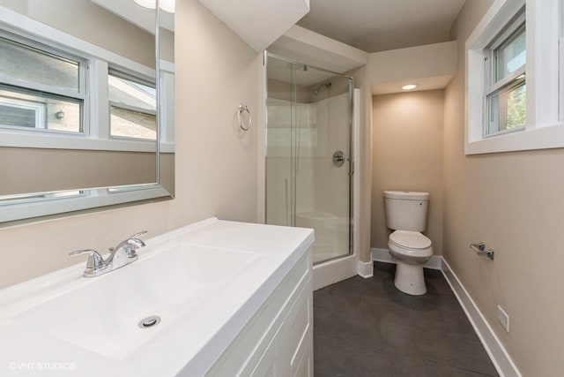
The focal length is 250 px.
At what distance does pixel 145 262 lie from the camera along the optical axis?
0.85 metres

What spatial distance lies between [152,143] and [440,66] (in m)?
2.52

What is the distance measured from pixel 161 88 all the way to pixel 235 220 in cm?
89

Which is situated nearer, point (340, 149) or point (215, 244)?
point (215, 244)

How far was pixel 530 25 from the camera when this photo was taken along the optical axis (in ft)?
3.86

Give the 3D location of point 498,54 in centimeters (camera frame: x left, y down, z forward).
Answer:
(-151, -93, 176)

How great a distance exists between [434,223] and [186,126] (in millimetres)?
2749

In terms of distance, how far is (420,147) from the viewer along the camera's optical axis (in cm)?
278

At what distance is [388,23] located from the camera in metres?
2.34

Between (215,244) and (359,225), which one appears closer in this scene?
(215,244)

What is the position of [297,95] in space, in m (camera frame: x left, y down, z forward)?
(-0.16, -0.94, 2.57)

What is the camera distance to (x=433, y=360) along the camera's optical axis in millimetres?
1490

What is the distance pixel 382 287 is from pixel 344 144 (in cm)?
145

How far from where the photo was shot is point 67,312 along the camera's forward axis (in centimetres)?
61

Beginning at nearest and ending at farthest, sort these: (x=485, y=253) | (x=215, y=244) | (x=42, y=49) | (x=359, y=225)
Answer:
(x=42, y=49) → (x=215, y=244) → (x=485, y=253) → (x=359, y=225)

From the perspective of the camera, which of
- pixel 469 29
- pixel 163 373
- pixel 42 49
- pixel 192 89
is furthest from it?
pixel 469 29

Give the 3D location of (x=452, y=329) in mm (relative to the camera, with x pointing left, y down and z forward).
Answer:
(-1190, 984, 1761)

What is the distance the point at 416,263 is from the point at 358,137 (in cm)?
129

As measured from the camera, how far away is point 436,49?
7.55 ft

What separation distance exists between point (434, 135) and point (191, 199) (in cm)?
263

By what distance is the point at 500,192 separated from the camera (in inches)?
57.5

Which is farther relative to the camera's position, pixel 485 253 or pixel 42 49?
pixel 485 253

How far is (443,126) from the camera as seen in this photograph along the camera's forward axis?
268 cm
